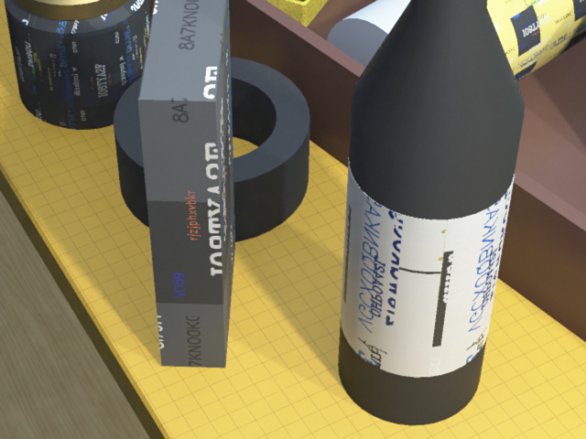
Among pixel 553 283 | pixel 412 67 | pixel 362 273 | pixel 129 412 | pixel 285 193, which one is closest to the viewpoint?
pixel 412 67

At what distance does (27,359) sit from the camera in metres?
1.746

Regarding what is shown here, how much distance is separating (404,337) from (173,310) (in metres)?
0.122

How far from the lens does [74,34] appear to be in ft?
2.694

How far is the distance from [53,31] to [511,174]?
322 millimetres

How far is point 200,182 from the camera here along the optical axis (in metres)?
0.650

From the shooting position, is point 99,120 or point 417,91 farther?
point 99,120

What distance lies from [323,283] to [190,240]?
13.4cm

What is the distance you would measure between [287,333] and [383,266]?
13.3 centimetres

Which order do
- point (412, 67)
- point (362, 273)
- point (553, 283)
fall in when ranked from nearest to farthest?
point (412, 67)
point (362, 273)
point (553, 283)

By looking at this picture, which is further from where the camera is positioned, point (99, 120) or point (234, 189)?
point (99, 120)

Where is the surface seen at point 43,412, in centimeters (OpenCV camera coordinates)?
(-30.1, 23.4, 168.8)

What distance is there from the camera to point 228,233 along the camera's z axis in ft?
2.421

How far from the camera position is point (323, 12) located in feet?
3.172

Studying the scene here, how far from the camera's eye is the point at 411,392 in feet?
2.304

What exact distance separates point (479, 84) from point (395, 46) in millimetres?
39

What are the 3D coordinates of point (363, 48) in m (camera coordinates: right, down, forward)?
(0.042, -0.102, 0.833)

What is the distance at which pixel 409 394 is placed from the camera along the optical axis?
0.704m

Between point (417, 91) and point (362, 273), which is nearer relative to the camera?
point (417, 91)

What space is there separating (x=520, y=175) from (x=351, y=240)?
132 millimetres

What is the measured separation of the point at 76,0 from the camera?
31.92 inches

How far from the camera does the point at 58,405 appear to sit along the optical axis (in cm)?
169.6

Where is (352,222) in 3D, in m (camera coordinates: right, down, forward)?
(0.028, 0.001, 0.651)
